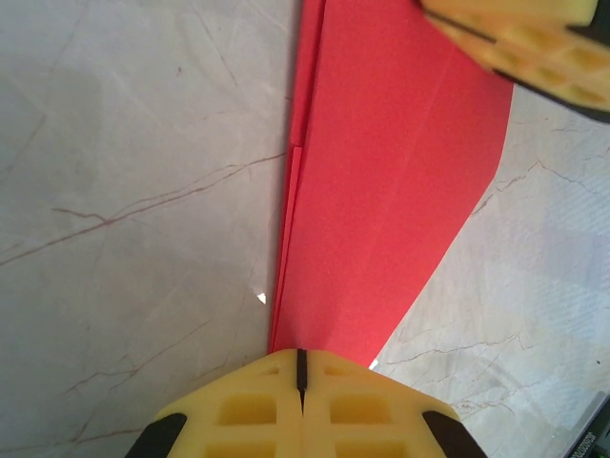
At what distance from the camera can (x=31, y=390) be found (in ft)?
0.198

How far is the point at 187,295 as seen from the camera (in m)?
0.074

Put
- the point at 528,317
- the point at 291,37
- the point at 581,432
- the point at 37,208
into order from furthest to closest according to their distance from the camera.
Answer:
the point at 581,432 → the point at 528,317 → the point at 291,37 → the point at 37,208

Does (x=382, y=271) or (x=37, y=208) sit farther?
(x=382, y=271)

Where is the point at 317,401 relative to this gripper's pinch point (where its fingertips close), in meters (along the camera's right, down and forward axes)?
(0.002, -0.005, -0.027)

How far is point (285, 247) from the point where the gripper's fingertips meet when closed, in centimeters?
3.2

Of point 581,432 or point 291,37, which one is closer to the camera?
point 291,37

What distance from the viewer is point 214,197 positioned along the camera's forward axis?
0.073 m

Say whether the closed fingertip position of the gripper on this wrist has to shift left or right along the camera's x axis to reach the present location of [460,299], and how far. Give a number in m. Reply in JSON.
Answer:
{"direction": "right", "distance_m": 0.061}

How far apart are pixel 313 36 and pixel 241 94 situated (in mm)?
21

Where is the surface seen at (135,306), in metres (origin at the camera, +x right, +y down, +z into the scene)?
(-0.030, 0.014, 0.068)

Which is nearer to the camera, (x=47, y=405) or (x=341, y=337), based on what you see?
(x=47, y=405)

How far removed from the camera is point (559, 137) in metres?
0.169

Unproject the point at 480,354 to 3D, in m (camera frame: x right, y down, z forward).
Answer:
(0.080, 0.055, 0.165)

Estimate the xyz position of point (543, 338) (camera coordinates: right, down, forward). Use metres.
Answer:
(0.141, 0.062, 0.213)

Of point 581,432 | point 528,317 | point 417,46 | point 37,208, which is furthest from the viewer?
point 581,432

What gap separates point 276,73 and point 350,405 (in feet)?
0.219

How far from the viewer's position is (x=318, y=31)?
0.079m

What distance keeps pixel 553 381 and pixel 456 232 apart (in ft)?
0.617

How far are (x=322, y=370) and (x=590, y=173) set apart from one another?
0.209 meters

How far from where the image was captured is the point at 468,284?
14.4cm

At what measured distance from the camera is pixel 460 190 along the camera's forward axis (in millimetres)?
126

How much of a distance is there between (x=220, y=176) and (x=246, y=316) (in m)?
0.031

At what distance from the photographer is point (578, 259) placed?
222 millimetres

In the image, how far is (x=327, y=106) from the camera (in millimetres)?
84

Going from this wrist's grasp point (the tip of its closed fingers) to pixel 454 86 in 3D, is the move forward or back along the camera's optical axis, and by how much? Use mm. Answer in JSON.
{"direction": "forward", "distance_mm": 18}

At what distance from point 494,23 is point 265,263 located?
0.074 m
